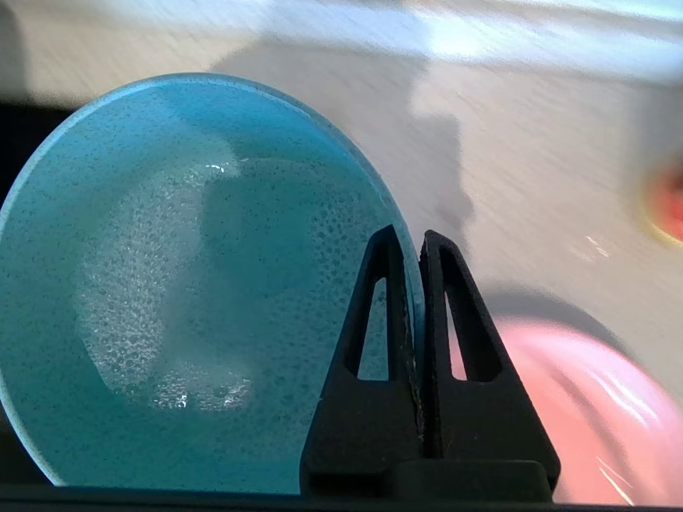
Depth to the spot at pixel <291, 213>, please. [inches] Format: JSON
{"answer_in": 7.3}
Depth to the spot at pixel <163, 457>, please. [inches] Format: JSON
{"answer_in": 6.7}
Depth to the spot at pixel <656, 114>, please. [inches] Format: JSON
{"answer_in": 11.1}
Depth to the spot at pixel <389, 110>, please. [inches] Format: JSON
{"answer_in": 10.8}
Depth to the spot at pixel <168, 445>, please. [inches] Format: JSON
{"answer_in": 6.9}
Depth to the spot at pixel <586, 272>, please. [inches] Format: JSON
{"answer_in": 10.8}
How far off is the spot at pixel <168, 445> from the spot at pixel <389, 110>, in inches? Format: JSON
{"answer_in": 8.3}
